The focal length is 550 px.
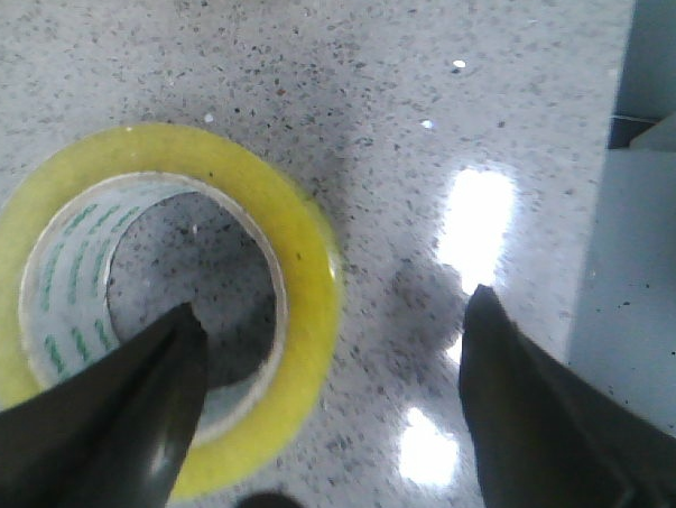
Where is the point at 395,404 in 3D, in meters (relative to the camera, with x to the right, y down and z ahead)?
(0.022, 0.056, 0.210)

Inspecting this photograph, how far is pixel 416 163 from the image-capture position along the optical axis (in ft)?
0.677

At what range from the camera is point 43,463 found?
0.065 meters

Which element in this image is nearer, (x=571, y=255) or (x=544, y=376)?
(x=544, y=376)

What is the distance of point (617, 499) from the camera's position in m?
0.065

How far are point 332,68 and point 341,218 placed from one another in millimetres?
57

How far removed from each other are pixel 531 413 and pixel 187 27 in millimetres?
191

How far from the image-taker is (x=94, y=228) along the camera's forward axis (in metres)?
0.195

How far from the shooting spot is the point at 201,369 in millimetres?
113

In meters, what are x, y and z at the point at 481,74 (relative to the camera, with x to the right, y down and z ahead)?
(0.054, -0.067, 0.203)

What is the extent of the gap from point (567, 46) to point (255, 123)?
0.120 m

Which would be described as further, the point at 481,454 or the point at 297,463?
the point at 297,463

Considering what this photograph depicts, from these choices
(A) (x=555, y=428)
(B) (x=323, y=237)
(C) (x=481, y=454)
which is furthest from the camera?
(B) (x=323, y=237)

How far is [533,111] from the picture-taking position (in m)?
0.202

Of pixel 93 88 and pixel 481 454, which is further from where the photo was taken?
pixel 93 88

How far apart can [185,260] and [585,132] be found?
15.9 centimetres

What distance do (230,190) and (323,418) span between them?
3.88 inches

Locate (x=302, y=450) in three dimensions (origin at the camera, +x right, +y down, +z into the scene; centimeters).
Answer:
(-1.4, 7.4, 21.4)

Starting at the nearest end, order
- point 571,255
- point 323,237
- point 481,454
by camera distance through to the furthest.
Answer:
1. point 481,454
2. point 323,237
3. point 571,255

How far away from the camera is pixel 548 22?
0.657 feet

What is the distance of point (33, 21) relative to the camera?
21.8 centimetres

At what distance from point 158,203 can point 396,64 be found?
4.20 inches

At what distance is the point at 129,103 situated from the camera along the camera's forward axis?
0.216 m
